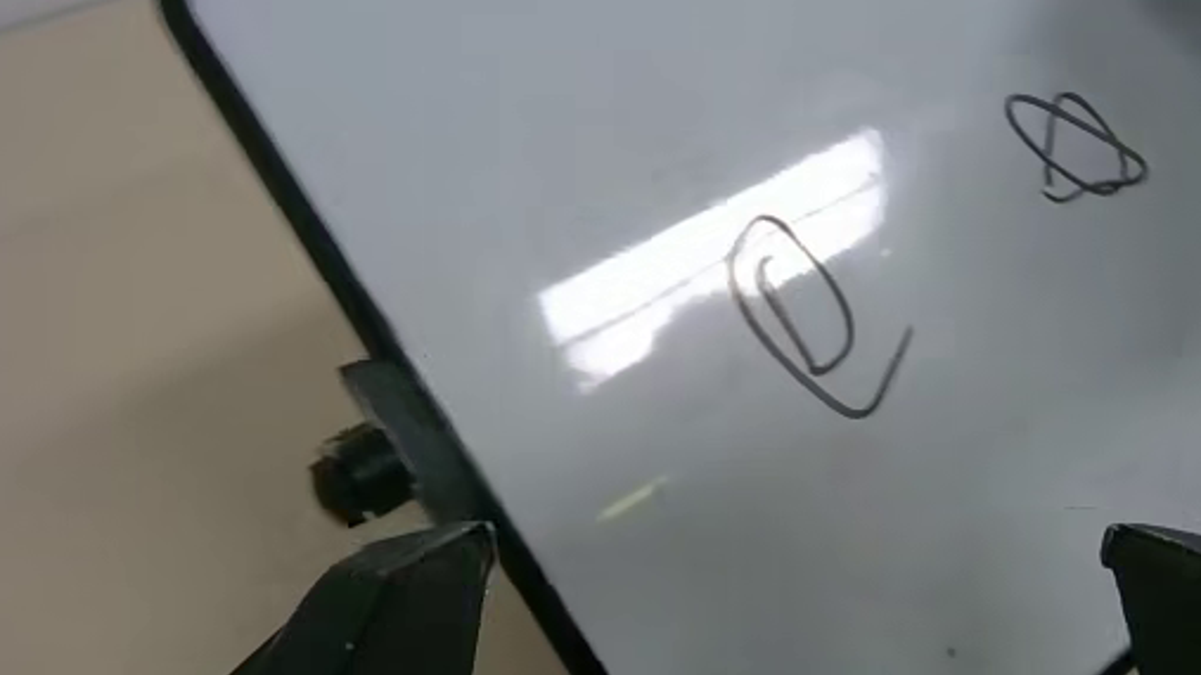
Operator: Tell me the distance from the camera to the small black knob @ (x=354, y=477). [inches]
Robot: About 5 inches.
